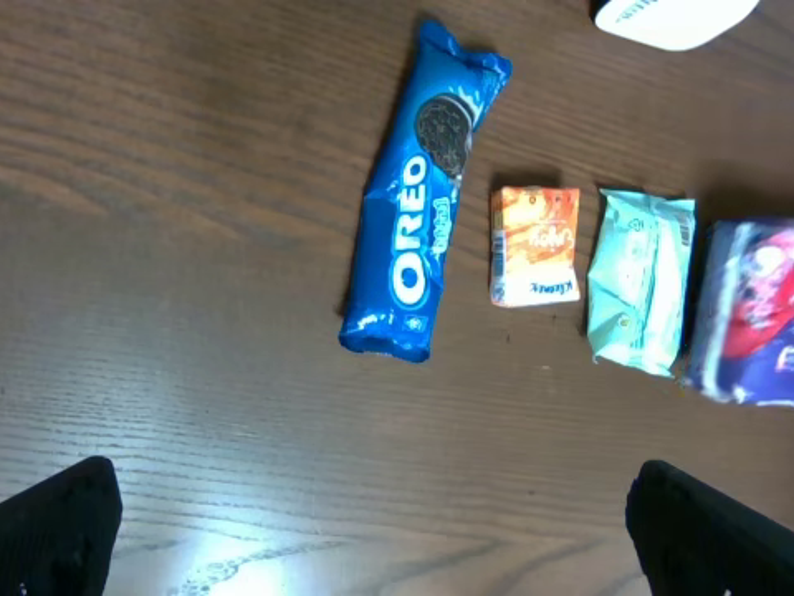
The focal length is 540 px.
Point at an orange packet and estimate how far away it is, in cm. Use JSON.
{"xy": [535, 212], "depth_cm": 33.1}
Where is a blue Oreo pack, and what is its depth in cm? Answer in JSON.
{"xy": [460, 76], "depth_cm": 31.0}
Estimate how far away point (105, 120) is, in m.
0.286
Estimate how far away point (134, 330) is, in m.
0.300
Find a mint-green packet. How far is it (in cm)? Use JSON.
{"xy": [640, 264], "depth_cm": 35.8}
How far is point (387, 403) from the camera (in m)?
0.346
